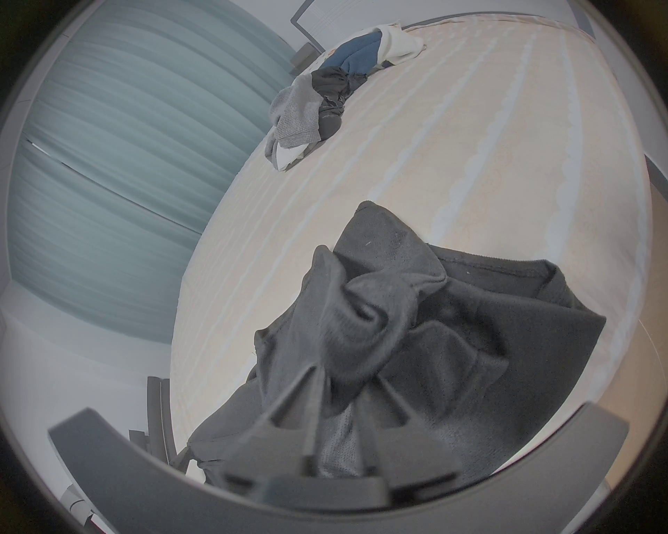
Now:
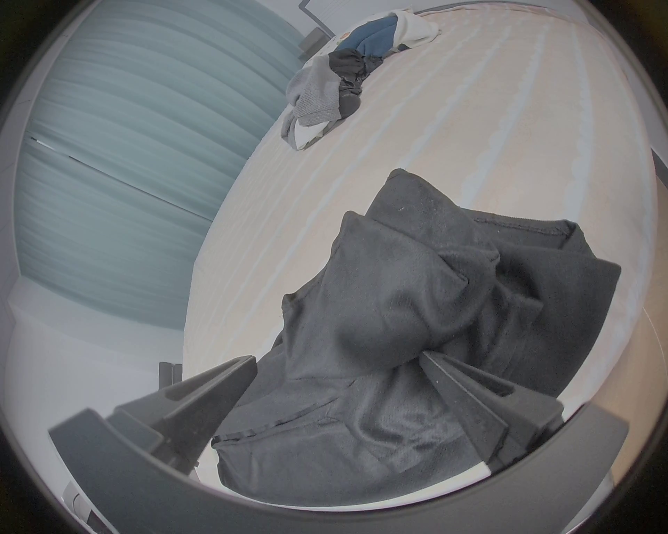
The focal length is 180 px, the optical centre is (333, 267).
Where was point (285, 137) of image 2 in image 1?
[269, 156]
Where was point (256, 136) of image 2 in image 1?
[245, 151]
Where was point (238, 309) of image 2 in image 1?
[219, 333]
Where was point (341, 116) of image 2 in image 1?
[321, 138]
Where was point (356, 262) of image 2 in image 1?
[319, 302]
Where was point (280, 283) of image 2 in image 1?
[257, 311]
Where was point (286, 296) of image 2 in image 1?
[258, 332]
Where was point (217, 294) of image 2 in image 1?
[201, 314]
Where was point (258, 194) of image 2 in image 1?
[242, 214]
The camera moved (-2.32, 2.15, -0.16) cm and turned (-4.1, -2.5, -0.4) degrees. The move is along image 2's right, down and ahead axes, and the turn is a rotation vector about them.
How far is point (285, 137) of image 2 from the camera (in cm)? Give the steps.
Match in image 1: (269, 156)
Lens distortion: too large to triangulate
Depth: about 40.4 cm
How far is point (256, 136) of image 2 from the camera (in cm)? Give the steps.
Match in image 1: (245, 151)
Lens distortion: too large to triangulate
Depth: about 114.0 cm
